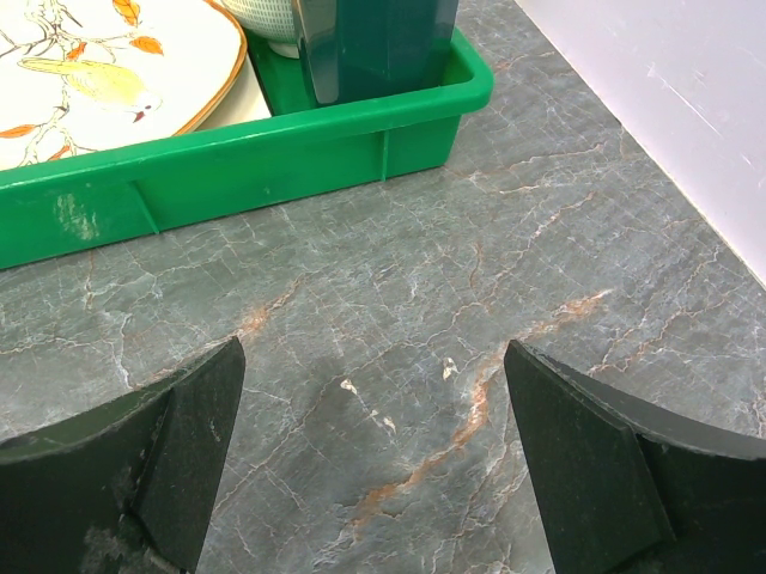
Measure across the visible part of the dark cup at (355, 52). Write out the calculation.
Physical size: about 7.5 cm
Edges: (301, 52), (448, 52)
Size in pixels = 448 - 301 = 147 px
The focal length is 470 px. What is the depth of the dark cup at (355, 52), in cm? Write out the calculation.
Depth = focal length * physical size / size in pixels = 470 * 7.5 / 147 = 24.0 cm
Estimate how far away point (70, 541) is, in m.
0.067
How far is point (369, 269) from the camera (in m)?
0.246
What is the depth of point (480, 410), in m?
0.208
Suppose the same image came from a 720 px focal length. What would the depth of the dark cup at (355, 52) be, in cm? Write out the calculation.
Depth = focal length * physical size / size in pixels = 720 * 7.5 / 147 = 36.7 cm
